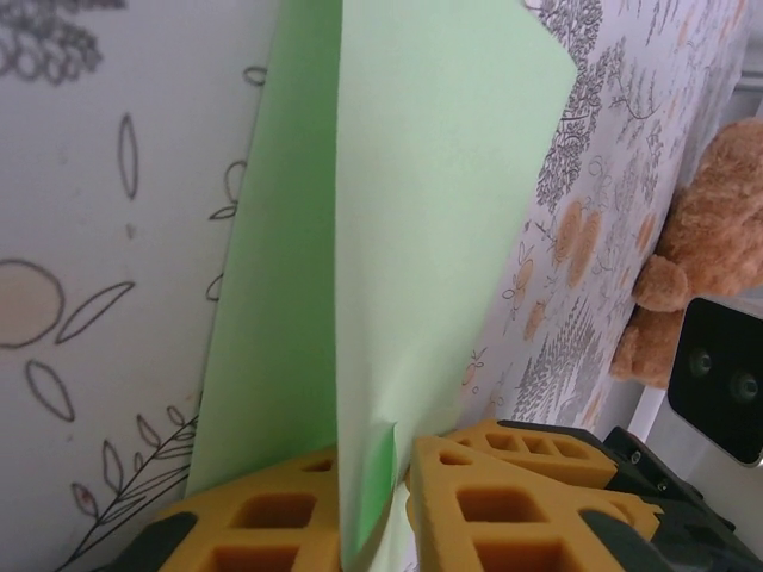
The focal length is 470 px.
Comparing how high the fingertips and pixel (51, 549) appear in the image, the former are higher.
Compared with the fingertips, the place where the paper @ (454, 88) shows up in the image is higher.
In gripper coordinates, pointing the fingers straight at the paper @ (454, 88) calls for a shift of 1.3 cm right and 6.7 cm up.
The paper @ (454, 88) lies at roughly 8.8 cm from the camera.
